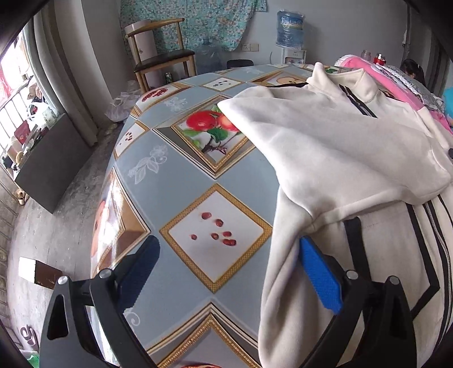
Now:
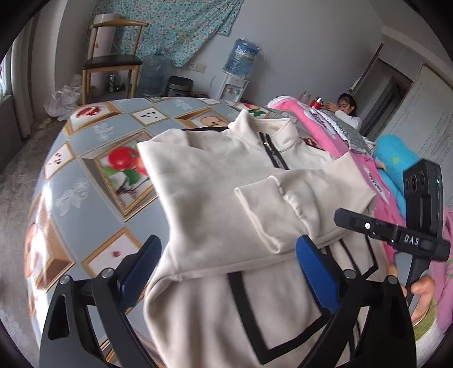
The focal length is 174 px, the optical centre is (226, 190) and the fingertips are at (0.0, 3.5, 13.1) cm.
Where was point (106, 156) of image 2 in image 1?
[184, 122]
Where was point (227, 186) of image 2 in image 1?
[328, 131]
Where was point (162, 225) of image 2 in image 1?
[264, 176]
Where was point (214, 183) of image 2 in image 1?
[312, 128]
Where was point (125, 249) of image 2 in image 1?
[218, 209]
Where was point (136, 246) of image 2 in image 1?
[233, 203]
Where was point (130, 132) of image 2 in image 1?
[206, 99]
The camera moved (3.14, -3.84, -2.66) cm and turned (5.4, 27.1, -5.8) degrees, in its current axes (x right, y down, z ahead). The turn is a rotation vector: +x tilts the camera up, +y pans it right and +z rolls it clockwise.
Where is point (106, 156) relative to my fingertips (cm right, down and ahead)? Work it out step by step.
Same point in image 1: (184, 122)
Lens distortion: noticeable, but triangulation still works here
With the camera's turn undone = (184, 122) rotated by (-5.4, -27.1, 5.8) degrees = (90, 116)
Disparity in y = 116 - 156 = -40 px
Pixels from centre = 116 - 190 = -74 px
Depth = (focal length × move down - pixels from centre × move ahead) / disparity = (174 × (-3.84) - (-74) × (-2.66)) / (-40) = (-668.16 - 196.84) / (-40) = -865 / (-40) = 21.6 cm
Right of the camera ≈ -18.2 cm
Down from the camera ≈ -5.1 cm
From the fingertips = (right, down, depth) - fingertips = (-18.2, -5.1, 21.6) - (0.0, 3.5, 13.1) = (-18.2, -8.6, 8.5) cm
Between the fingers? no
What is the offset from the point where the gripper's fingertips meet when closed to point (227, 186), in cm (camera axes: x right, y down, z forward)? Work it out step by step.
Same point in image 1: (328, 131)
Lens distortion: too large to triangulate
Depth ≈ 24.5 cm
Right of the camera = (x - centre x) × depth / focal length = (227 - 226) × 24.5 / 174 = 0.1 cm
Down from the camera = (y - centre y) × depth / focal length = (186 - 190) × 24.5 / 174 = -0.6 cm
From the fingertips = (right, down, depth) - fingertips = (0.1, -0.6, 24.5) - (0.0, 3.5, 13.1) = (0.1, -4.1, 11.4) cm
Between the fingers? no
